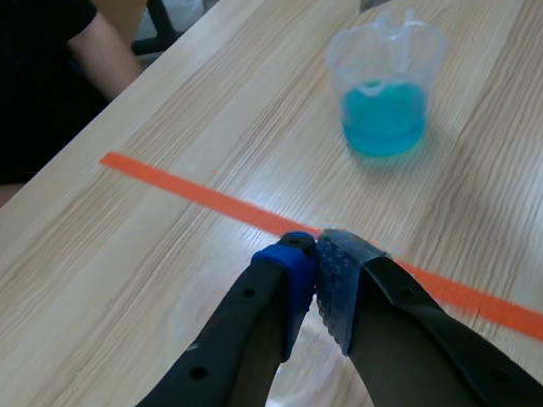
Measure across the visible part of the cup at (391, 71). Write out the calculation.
True span ≈ 12.3 cm
Opposite edges: (379, 17), (409, 148)
Span in the image = √((409 - 379)² + (148 - 17)²) = 134 px
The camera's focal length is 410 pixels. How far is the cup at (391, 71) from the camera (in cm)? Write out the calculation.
Distance = focal length · true span / span in the image = 410 · 12.3 / 134 = 37.6 cm
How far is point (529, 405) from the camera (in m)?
0.059
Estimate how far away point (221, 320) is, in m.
0.081
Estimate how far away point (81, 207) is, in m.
0.417
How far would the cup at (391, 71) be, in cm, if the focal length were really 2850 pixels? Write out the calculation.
Distance = focal length · true span / span in the image = 2850 · 12.3 / 134 = 261.6 cm
